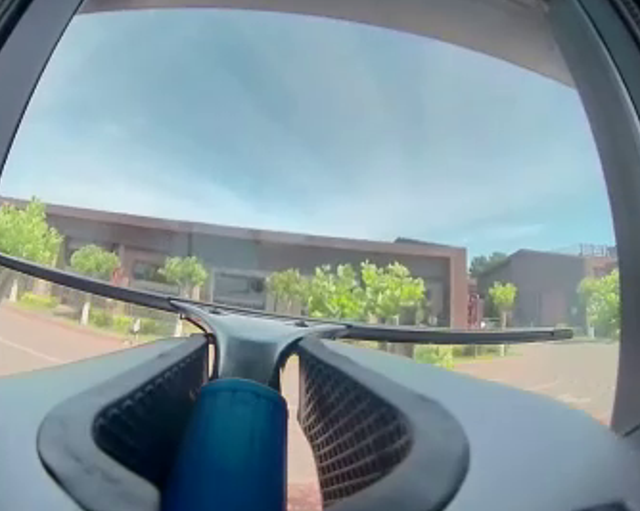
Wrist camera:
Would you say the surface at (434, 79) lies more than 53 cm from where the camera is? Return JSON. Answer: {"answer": false}
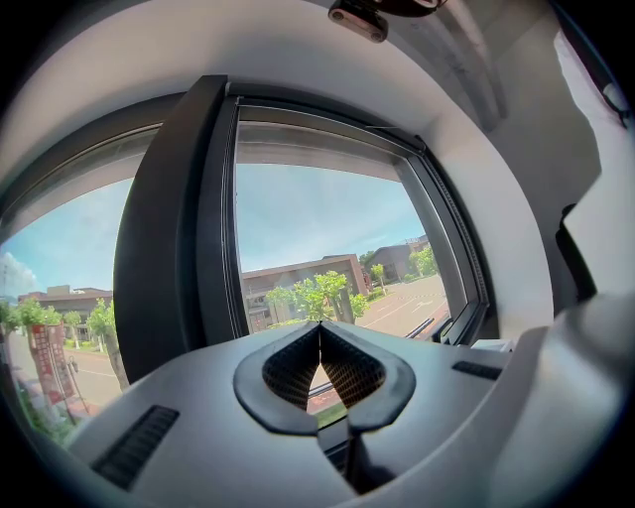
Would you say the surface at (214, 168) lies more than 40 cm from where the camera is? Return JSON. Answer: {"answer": false}
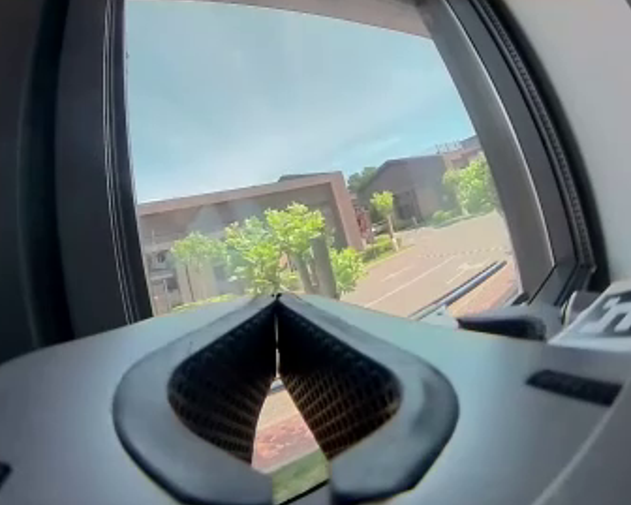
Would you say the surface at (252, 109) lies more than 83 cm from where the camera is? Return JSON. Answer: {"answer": false}
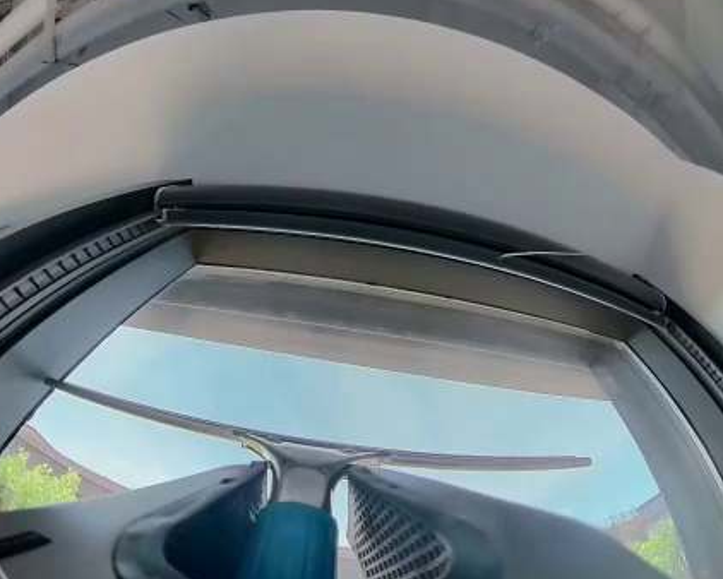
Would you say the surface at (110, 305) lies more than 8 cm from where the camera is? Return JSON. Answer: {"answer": true}
